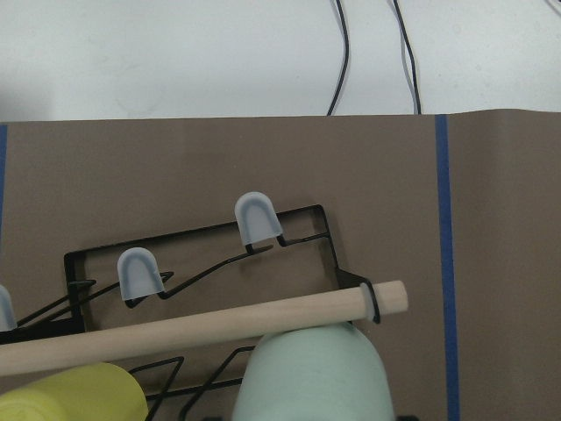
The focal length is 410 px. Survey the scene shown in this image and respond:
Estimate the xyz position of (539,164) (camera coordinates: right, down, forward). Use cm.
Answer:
(22.8, -4.2, 35.7)

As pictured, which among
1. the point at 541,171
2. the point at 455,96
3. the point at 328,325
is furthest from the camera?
the point at 455,96

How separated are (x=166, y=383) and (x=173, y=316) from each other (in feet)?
0.188

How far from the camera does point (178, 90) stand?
482mm

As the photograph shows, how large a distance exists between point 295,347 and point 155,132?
28.2 cm

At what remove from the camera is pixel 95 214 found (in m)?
0.372

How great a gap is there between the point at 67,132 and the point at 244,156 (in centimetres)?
16.8

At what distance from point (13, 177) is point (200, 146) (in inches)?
7.00

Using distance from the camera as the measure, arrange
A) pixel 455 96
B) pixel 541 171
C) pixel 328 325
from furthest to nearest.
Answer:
1. pixel 455 96
2. pixel 541 171
3. pixel 328 325

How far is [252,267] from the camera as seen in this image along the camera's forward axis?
14.22 inches

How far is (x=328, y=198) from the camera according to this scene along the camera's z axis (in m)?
0.364

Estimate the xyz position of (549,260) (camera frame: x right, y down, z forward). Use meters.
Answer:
(0.232, 0.041, 0.350)

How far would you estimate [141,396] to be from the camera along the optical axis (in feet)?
0.845

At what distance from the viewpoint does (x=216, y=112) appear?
1.569 feet

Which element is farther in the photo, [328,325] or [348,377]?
[328,325]

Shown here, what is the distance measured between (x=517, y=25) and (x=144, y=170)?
0.454 meters

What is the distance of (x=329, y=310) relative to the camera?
18.5cm

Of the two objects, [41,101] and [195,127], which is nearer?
[195,127]

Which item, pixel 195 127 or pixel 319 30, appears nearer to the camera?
pixel 195 127

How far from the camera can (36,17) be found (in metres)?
0.497

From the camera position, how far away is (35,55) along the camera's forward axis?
0.492 meters

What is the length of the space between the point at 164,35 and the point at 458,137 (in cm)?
35.5

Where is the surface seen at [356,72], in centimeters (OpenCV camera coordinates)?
(8.9, -16.4, 47.7)
